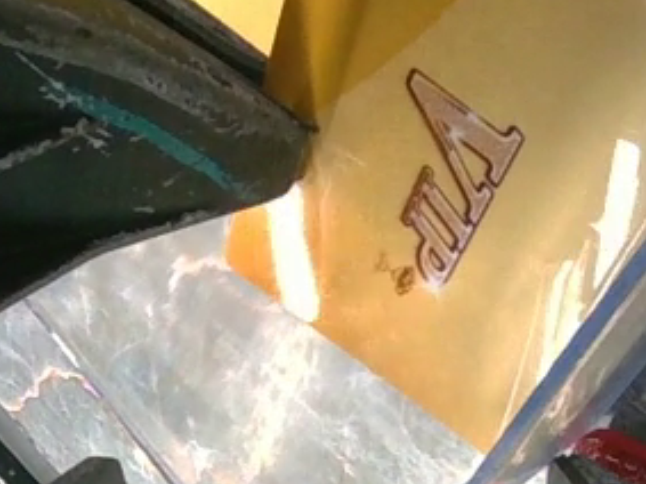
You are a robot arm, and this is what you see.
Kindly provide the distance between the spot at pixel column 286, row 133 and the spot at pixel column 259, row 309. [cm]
8.8 cm
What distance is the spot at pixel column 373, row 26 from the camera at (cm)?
11.7 cm
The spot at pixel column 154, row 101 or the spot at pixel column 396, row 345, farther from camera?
the spot at pixel column 396, row 345
